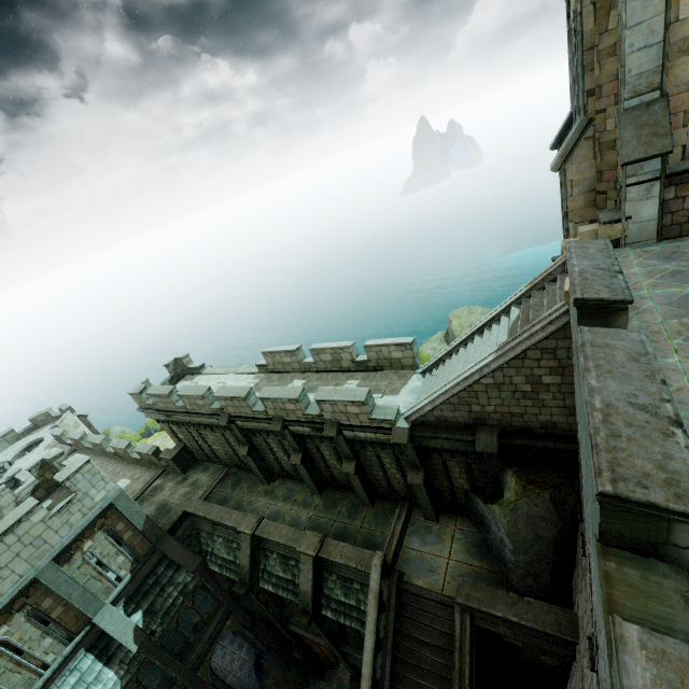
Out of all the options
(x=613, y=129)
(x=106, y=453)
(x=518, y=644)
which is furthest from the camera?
(x=106, y=453)

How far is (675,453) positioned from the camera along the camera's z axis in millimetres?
2723

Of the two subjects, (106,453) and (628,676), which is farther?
(106,453)

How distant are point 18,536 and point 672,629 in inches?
719

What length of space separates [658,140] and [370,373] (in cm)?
1148

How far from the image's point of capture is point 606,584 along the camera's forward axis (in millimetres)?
2783

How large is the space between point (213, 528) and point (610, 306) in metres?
19.2

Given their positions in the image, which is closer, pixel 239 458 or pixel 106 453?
pixel 239 458

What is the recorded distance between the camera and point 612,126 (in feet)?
28.8

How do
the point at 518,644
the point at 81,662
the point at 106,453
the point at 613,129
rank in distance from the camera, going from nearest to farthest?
the point at 613,129 → the point at 518,644 → the point at 81,662 → the point at 106,453

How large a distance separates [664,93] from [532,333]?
5.95m

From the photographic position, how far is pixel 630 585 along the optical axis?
2.75 m

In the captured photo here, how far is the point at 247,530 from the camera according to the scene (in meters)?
15.4

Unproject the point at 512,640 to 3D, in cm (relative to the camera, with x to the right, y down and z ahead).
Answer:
(519, 911, 1062)

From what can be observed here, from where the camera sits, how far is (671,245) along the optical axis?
846cm

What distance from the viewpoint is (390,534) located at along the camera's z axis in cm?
1380

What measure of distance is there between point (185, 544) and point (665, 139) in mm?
23542

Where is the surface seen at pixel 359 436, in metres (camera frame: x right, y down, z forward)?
(0.56, 3.55, 13.27)

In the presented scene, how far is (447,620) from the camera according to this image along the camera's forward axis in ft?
37.3

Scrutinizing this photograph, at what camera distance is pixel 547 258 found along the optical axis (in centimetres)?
7331

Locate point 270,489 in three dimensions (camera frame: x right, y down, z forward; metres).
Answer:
(-3.91, 7.67, 18.25)

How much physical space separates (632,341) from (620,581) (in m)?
2.47

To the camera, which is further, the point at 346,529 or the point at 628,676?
the point at 346,529
